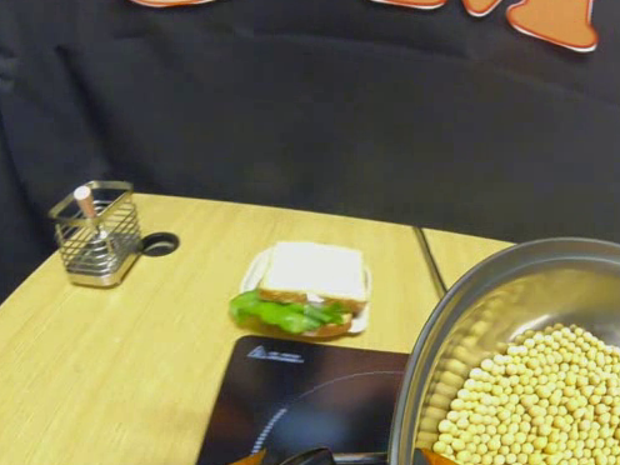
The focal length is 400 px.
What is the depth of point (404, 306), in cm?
44.7
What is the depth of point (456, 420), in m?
0.185
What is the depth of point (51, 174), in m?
0.594
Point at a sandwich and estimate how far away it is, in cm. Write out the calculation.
Location: (309, 295)
Edge pixels: (257, 283), (367, 297)
Span in the image = √((367 - 257)² + (297 - 283)²) = 111 px
Actual span ≈ 11.0 cm
Distance = focal length · actual span / span in the image = 400 · 11.0 / 111 = 39.6 cm
